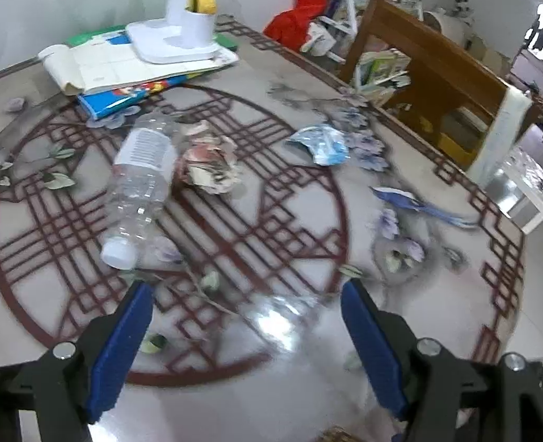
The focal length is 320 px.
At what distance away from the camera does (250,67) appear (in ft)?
1.833

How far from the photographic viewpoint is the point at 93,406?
0.204ft

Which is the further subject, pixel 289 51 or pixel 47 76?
pixel 289 51

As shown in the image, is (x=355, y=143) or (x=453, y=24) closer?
(x=355, y=143)

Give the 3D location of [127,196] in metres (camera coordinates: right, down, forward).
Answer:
(-0.131, -0.021, 0.273)

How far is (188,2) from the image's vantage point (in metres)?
0.436

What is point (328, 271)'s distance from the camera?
333 millimetres

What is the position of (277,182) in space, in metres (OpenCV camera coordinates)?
(0.007, -0.046, 0.390)

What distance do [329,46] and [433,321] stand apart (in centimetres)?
94.1

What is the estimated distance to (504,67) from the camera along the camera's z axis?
2.261 meters

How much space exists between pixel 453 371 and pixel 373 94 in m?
1.256

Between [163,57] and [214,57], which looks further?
[214,57]

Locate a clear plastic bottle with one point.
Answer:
(141, 180)

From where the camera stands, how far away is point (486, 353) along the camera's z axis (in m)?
0.314

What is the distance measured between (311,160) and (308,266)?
0.546 feet

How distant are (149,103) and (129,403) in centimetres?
39.1

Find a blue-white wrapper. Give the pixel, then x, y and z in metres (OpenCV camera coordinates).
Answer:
(322, 143), at (0.067, -0.101, 0.414)

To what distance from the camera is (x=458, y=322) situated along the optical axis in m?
0.333

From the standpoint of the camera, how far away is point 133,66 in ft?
1.418

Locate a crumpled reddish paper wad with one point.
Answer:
(210, 164)
